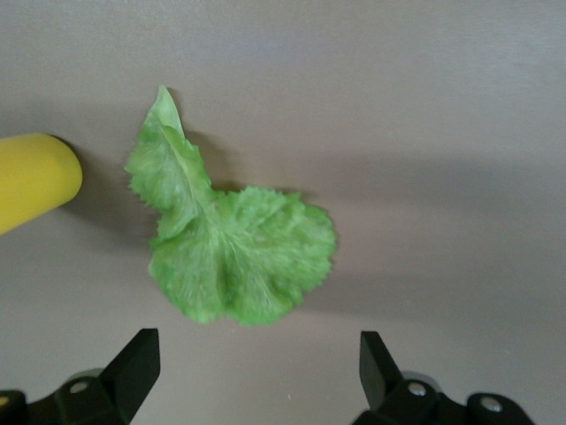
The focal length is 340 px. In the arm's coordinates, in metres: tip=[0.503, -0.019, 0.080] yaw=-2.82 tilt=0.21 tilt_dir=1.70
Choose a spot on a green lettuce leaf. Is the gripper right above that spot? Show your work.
Green lettuce leaf: at (234, 253)
Spot straight below the gripper: (272, 267)
Gap right in the picture ≈ -0.025 m
Gap up in the picture ≈ 0.011 m
Picture right, in the arm's axes = (cos(yaw), sin(yaw)) = (cos(-2.82), sin(-2.82)) = (-0.949, -0.316)
Picture up, in the arm's axes = (-sin(yaw), cos(yaw)) = (0.316, -0.949)
Move = gap right * picture right + gap up * picture up = -0.025 * (-0.949, -0.316) + 0.011 * (0.316, -0.949) = (0.027, -0.003) m
Goal = tip + move = (0.503, -0.019) + (0.027, -0.003) = (0.530, -0.022) m
Length of the move = sqrt(0.027^2 + (-0.003)^2) = 0.027 m
Lined up (within 0.02 m)? 0.027 >= 0.02, so no
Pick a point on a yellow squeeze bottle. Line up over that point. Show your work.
Yellow squeeze bottle: at (31, 176)
Spot straight below the gripper: (272, 267)
Gap right in the picture ≈ -0.125 m
Gap up in the picture ≈ 0.072 m
Picture right, in the arm's axes = (cos(yaw), sin(yaw)) = (cos(-2.82), sin(-2.82)) = (-0.949, -0.316)
Picture up, in the arm's axes = (-sin(yaw), cos(yaw)) = (0.316, -0.949)
Move = gap right * picture right + gap up * picture up = -0.125 * (-0.949, -0.316) + 0.072 * (0.316, -0.949) = (0.141, -0.029) m
Goal = tip + move = (0.503, -0.019) + (0.141, -0.029) = (0.644, -0.048) m
Length of the move = sqrt(0.141^2 + (-0.029)^2) = 0.144 m
Lined up before moving (within 0.02 m)? 0.144 >= 0.02, so no
